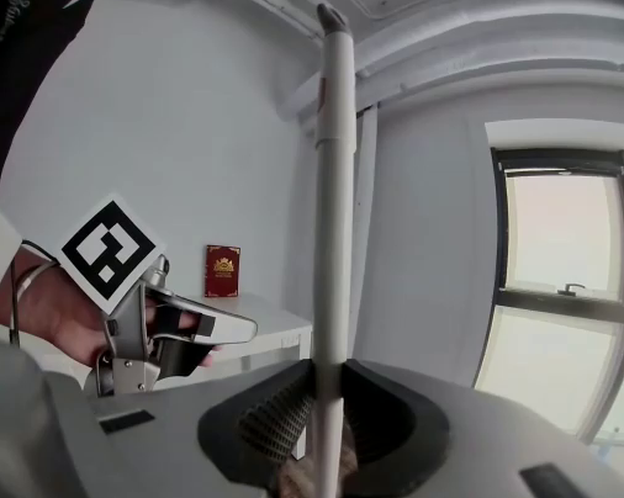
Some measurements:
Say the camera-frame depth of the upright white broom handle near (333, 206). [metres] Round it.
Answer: 0.10
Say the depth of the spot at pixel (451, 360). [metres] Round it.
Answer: 0.66
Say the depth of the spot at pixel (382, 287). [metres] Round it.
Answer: 1.04
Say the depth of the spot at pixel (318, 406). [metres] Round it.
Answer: 0.09
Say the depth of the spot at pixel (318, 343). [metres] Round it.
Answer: 0.09
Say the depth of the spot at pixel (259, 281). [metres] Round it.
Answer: 1.14
